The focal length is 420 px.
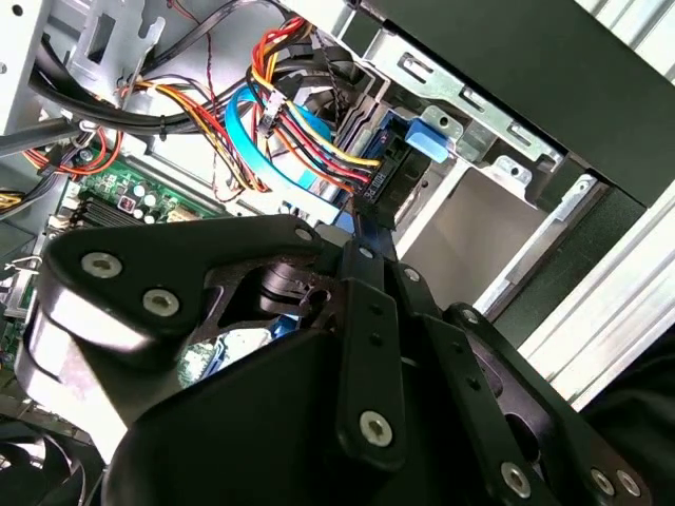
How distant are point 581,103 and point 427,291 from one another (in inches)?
3.43

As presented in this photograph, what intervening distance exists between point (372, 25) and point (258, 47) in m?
0.047

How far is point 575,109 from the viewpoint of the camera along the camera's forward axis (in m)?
0.143

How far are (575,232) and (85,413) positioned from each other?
0.546 feet

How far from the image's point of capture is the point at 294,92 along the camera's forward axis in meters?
0.232

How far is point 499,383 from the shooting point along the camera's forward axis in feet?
0.344

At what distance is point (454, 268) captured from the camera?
0.837 feet

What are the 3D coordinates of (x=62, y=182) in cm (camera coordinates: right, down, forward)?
(-20.2, -5.0, 30.6)

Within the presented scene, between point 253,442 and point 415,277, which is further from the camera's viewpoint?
point 415,277

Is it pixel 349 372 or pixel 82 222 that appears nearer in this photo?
pixel 349 372

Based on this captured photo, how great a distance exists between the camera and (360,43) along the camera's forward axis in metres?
0.137

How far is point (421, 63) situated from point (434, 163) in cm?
4.5

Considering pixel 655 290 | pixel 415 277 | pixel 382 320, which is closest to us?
pixel 382 320

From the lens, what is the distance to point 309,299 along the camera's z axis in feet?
0.372

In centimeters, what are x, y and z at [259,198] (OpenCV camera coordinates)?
(-5.8, -4.0, 32.2)

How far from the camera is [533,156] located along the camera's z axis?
15.3cm

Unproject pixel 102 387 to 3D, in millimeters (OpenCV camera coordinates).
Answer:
(-37, 21, 65)

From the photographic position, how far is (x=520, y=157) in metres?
0.163

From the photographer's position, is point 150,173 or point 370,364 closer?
point 370,364

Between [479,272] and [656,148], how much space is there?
0.316 feet

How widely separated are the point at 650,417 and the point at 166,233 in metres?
0.535

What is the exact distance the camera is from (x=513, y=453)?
70mm

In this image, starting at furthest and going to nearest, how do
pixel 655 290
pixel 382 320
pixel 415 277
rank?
pixel 655 290
pixel 415 277
pixel 382 320
